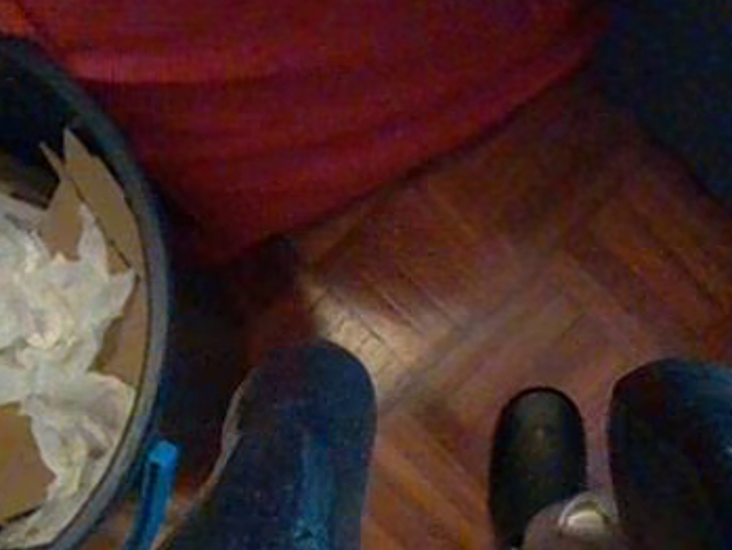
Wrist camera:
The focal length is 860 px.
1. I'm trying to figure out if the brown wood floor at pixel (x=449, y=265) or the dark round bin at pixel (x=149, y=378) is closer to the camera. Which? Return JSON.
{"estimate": "dark round bin"}
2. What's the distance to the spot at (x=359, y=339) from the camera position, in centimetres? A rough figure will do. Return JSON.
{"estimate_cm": 65}
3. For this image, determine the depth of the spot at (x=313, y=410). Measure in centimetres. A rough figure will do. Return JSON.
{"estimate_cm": 8}
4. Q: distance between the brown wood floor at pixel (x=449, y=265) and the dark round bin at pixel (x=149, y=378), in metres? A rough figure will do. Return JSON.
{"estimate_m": 0.32}
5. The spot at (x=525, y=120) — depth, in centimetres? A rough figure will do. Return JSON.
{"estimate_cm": 66}
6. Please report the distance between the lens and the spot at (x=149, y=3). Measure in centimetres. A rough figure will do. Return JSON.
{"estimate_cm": 38}
